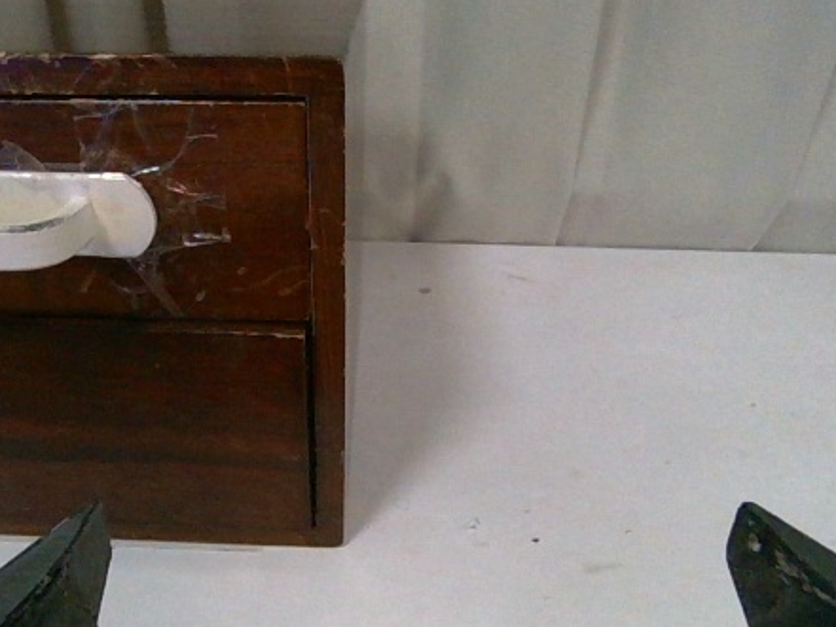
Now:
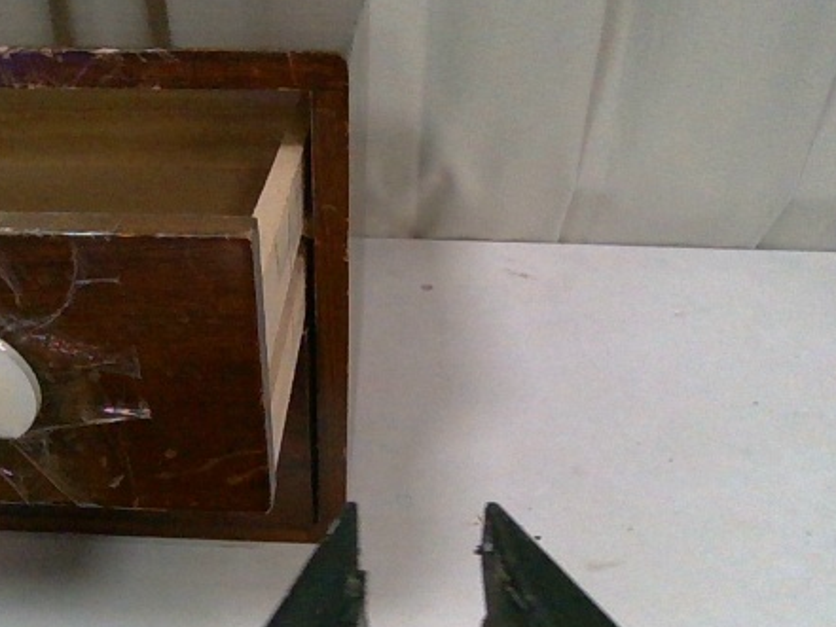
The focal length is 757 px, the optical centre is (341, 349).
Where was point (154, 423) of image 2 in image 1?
moved
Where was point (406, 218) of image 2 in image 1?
[404, 221]
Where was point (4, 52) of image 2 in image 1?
[2, 57]
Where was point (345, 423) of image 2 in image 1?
[343, 426]
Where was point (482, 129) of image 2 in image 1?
[479, 132]
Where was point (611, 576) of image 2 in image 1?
[608, 578]
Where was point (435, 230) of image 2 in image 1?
[432, 233]
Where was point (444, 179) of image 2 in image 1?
[441, 181]
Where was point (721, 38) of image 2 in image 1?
[717, 41]
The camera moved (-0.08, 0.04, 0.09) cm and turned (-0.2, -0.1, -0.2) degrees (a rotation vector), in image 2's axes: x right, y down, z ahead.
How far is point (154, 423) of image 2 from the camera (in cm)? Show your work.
Same point in image 1: it moved, so can't triangulate
Estimated depth ≈ 18.1 cm
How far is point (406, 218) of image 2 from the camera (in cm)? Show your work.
Same point in image 1: (404, 221)
Lens distortion: small
Corrected for the turn = (404, 221) rotated by (0.2, 0.1, 0.2) degrees = (406, 218)
Shift in x = 406 - 406 = 0 px, too small to triangulate
Estimated depth ≈ 64.7 cm
